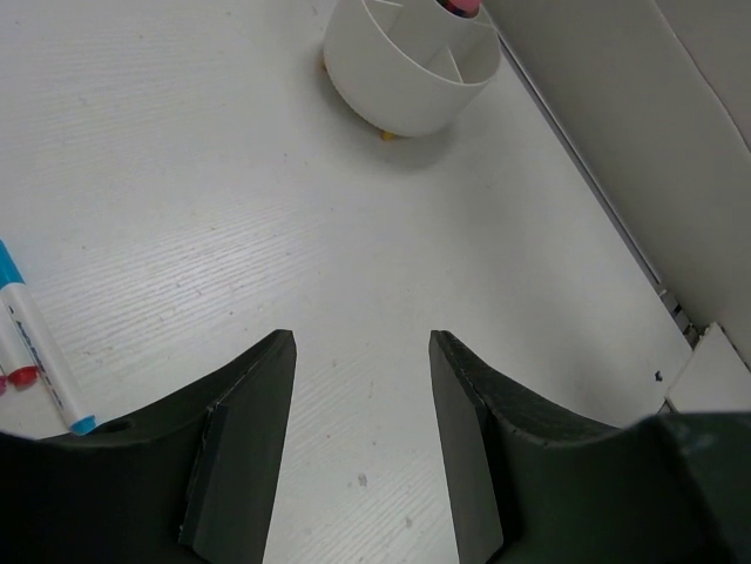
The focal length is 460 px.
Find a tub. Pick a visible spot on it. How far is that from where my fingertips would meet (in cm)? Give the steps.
Where the fingertips would meet: at (360, 338), depth ≈ 14.9 cm
Tub: at (411, 71), depth ≈ 37.0 cm
Ahead = object depth - fingertip depth = 37.0 - 14.9 = 22.1 cm
Right of the fingertips ≈ 3.2 cm
Down from the fingertips ≈ -19.2 cm
Total distance = sqrt(ahead^2 + right^2 + down^2) = sqrt(22.1^2 + 3.2^2 + (-19.2)^2) = 29.4 cm
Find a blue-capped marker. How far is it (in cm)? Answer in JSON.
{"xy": [41, 354], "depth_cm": 24.9}
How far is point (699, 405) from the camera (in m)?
0.537
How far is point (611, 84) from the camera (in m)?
0.592
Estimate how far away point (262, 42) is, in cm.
41.0
